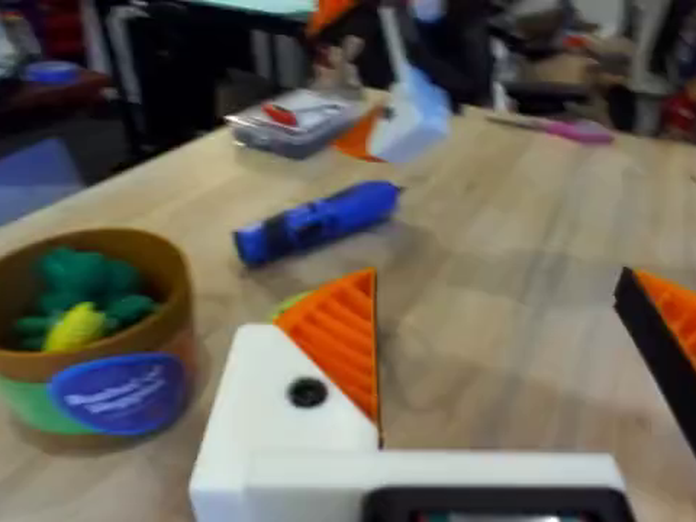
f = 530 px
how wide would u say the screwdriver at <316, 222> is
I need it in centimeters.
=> 4.8 centimeters
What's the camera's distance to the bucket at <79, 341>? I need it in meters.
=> 0.304 meters
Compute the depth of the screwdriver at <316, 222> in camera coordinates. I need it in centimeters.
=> 54.5 centimeters
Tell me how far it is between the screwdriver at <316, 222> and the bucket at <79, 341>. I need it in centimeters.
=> 28.0 centimeters
